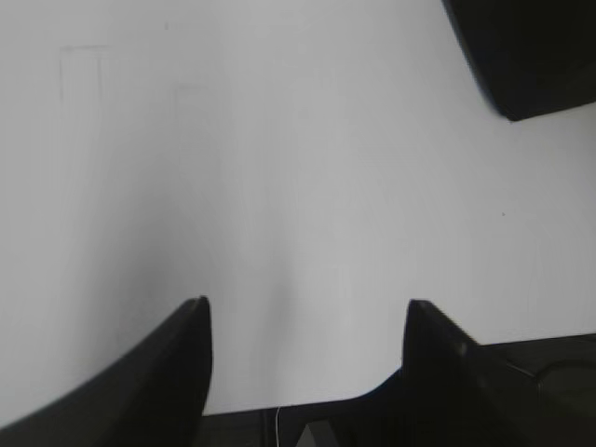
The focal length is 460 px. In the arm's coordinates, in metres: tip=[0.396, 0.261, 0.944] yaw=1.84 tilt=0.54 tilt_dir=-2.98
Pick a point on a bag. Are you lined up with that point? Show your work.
Bag: at (532, 51)
Where the gripper would land: (286, 309)
Gap right in the image ≈ 0.141 m
Gap up in the image ≈ 0.154 m
Image right, in the arm's axes = (cos(yaw), sin(yaw)) = (cos(1.84), sin(1.84)) = (-0.266, 0.964)
Image up, in the arm's axes = (-sin(yaw), cos(yaw)) = (-0.964, -0.266)
Move = gap right × image right + gap up × image up = 0.141 × (-0.266, 0.964) + 0.154 × (-0.964, -0.266) = (-0.186, 0.095) m
Goal = tip + move = (0.396, 0.261) + (-0.186, 0.095) = (0.210, 0.356) m
Distance to move = √((-0.186)² + 0.095²) = 0.209 m
Lined up (within 0.02 m)? 0.209 ≥ 0.02, so no
